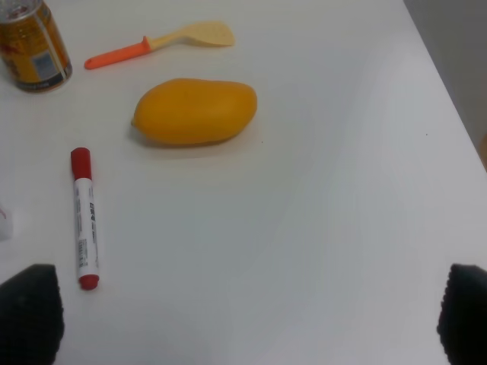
**Suppose the picture is mirrored top-to-bottom. Is the mango then to the right or left of the red cap at (80, 155)?**
right

**To put a marker next to the red cap at (80, 155) on the side farthest from the mango, should it go on the right or left of the red cap at (80, 155) in the photo?**
left

